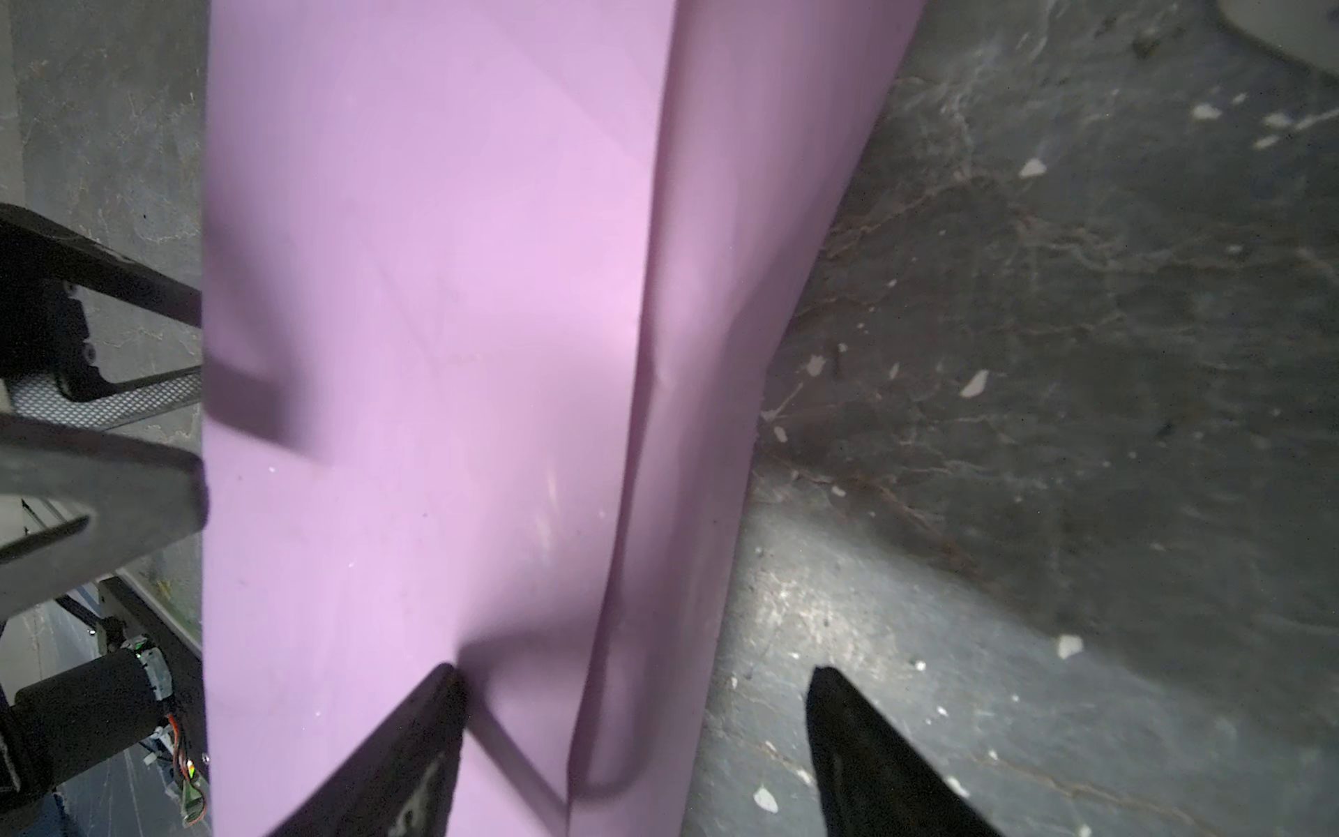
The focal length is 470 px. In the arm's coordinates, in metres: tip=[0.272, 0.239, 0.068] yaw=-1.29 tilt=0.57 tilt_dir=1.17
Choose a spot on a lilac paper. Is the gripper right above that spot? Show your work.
Lilac paper: pixel (443, 187)
Where the gripper would land: (636, 686)
Gap right in the image ≈ -0.024 m
Gap up in the image ≈ 0.086 m
Image right, in the arm's axes = (cos(yaw), sin(yaw)) = (cos(-1.29), sin(-1.29)) = (0.277, -0.961)
Image up, in the arm's axes = (-sin(yaw), cos(yaw)) = (0.961, 0.277)
Move = gap right * image right + gap up * image up = -0.024 * (0.277, -0.961) + 0.086 * (0.961, 0.277) = (0.076, 0.047) m
Target = tip + move = (0.272, 0.239) + (0.076, 0.047) = (0.348, 0.286) m
Length of the move = sqrt(0.076^2 + 0.047^2) = 0.089 m
Lined up (within 0.02 m)? 0.089 >= 0.02, so no
